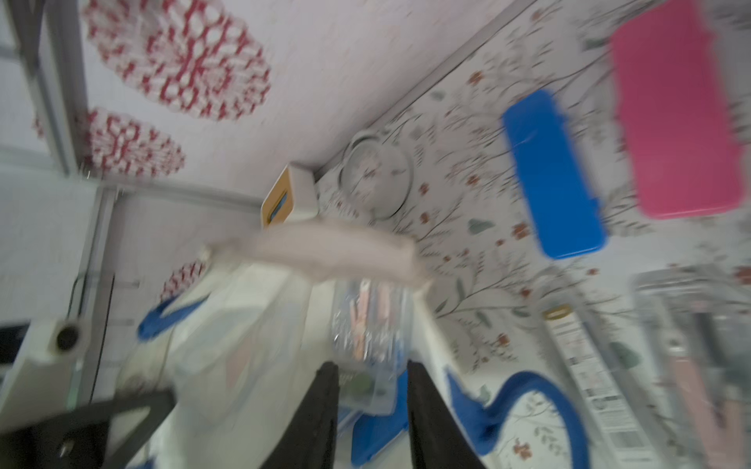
Where should a text box go to avoid covering the blue case at (569,227), right or left? Format: JSON
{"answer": "left"}

Which side border of the image, right or left, has more space between it and the blue case at (569,227)? Format: JSON
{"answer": "left"}

